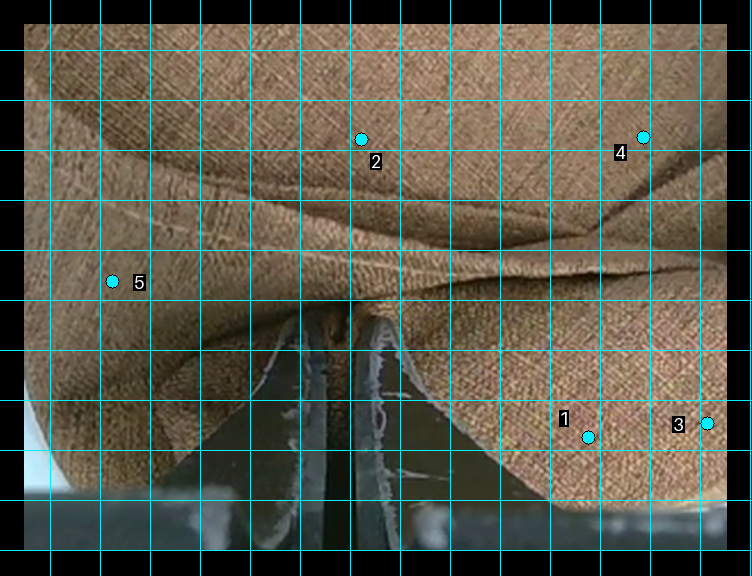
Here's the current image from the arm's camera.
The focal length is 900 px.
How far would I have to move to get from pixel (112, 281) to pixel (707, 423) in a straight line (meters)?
~0.107 m
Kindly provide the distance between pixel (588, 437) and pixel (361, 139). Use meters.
~0.065 m
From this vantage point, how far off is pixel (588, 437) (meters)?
~0.158 m
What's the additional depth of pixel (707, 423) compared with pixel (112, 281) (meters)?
~0.028 m
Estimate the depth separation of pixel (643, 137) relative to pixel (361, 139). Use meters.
~0.026 m
